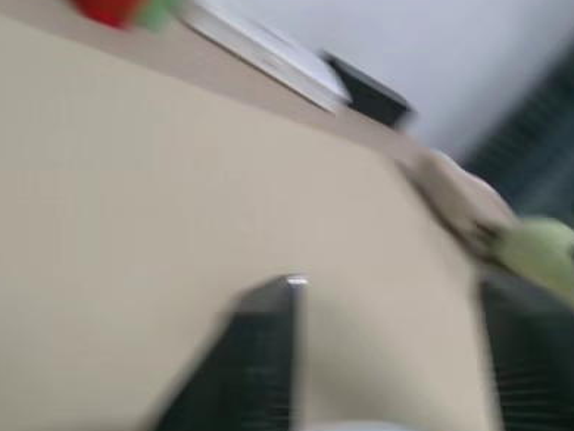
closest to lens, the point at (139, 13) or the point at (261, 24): the point at (139, 13)
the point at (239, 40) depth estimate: 22.9in
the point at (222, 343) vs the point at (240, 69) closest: the point at (222, 343)
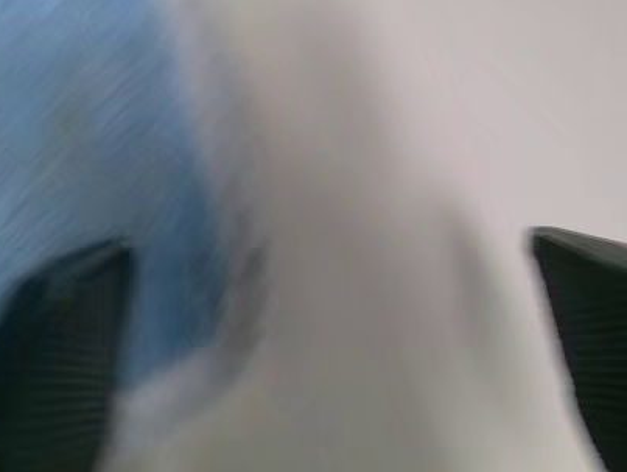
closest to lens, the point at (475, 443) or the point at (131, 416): the point at (131, 416)
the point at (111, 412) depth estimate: 3.2in
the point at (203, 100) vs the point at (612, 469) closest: the point at (612, 469)
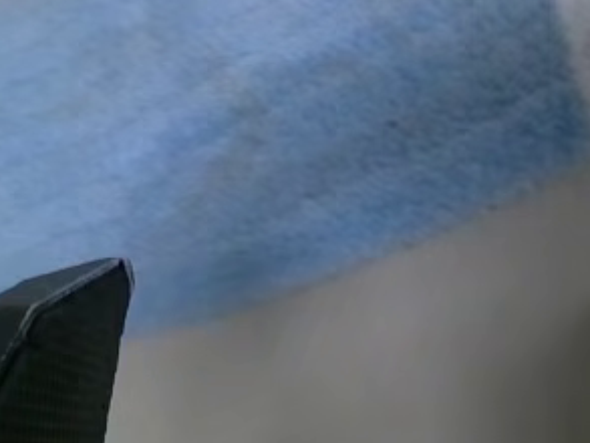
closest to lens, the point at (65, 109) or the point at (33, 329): the point at (33, 329)
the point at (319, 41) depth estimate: 5.6in
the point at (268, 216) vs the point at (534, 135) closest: the point at (534, 135)
